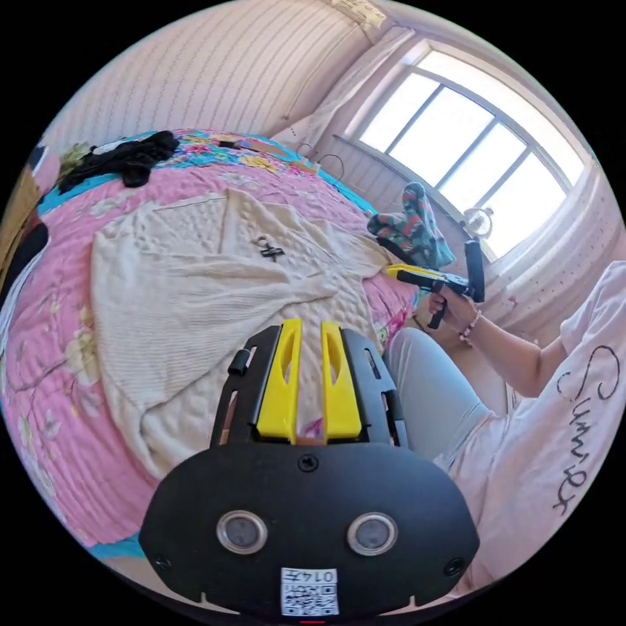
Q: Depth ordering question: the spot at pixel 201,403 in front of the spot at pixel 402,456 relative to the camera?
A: No
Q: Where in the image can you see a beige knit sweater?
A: 195,293
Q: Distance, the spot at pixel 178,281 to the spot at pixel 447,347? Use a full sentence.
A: The spot at pixel 178,281 and the spot at pixel 447,347 are 86.8 inches apart.
